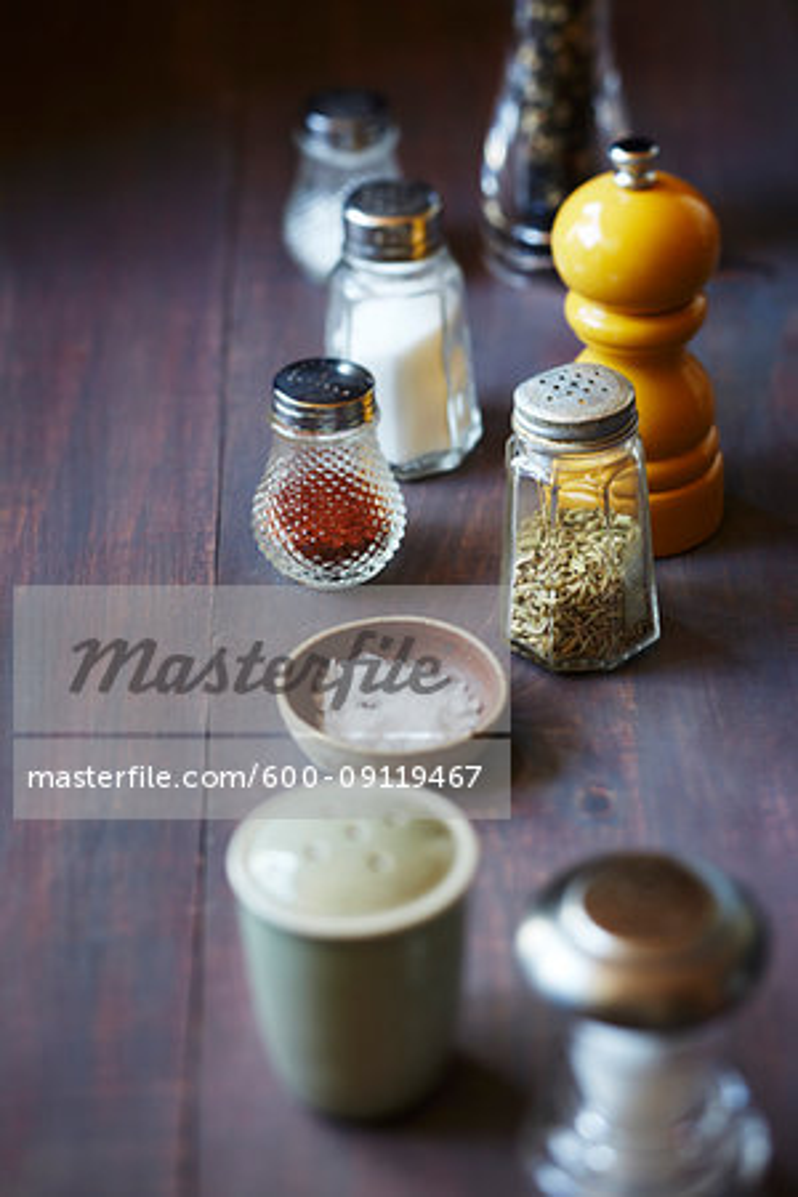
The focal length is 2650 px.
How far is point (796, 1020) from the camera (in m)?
0.64
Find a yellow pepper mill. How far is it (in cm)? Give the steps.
Position in the image: (647, 325)
Endpoints: (615, 144), (695, 543)
Size in the image = sqrt((695 - 615)^2 + (543 - 144)^2) = 407 px
Physical size: about 12.0 cm
Depth = focal length * physical size / size in the image = 2650 * 12.0 / 407 = 78.1 cm
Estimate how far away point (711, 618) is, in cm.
77.2
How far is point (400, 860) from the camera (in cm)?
60.7
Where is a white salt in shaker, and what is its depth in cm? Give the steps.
Position in the image: (405, 325)
Endpoints: (379, 182), (437, 472)
Size in the image = sqrt((437 - 379)^2 + (472 - 182)^2) = 296 px
Physical size: about 9.3 cm
Depth = focal length * physical size / size in the image = 2650 * 9.3 / 296 = 83.3 cm
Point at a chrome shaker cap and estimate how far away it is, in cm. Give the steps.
Position in the image: (642, 940)
Endpoints: (517, 940), (764, 942)
Size in the image = sqrt((764 - 517)^2 + (942 - 940)^2) = 247 px
Physical size: about 5.4 cm
Depth = focal length * physical size / size in the image = 2650 * 5.4 / 247 = 57.9 cm
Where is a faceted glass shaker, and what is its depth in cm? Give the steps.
Position in the image: (578, 522)
Endpoints: (575, 363), (583, 668)
Size in the image = sqrt((583 - 575)^2 + (668 - 363)^2) = 305 px
Physical size: about 8.7 cm
Depth = focal length * physical size / size in the image = 2650 * 8.7 / 305 = 75.6 cm
